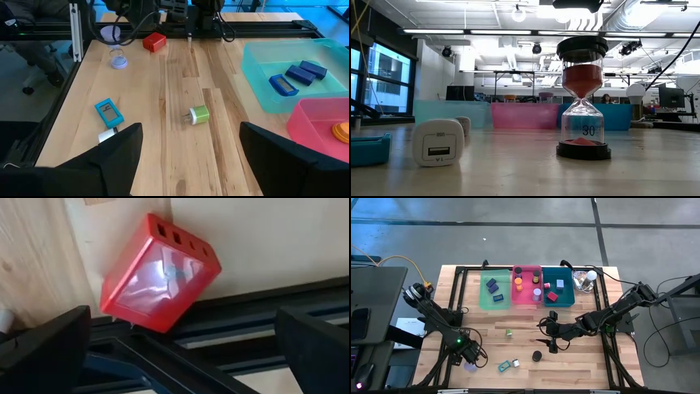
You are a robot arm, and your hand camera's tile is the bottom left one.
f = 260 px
**Question:** lateral/vertical alignment correction for the red block located at (160, 273)
I need it in cm.
**Answer:** 0.9 centimeters left / 1.1 centimeters up

**Question:** How far forward is the red block located at (160, 273), measured from the fingertips along where the gripper points, in cm?
**Answer:** Roughly 3.0 centimeters

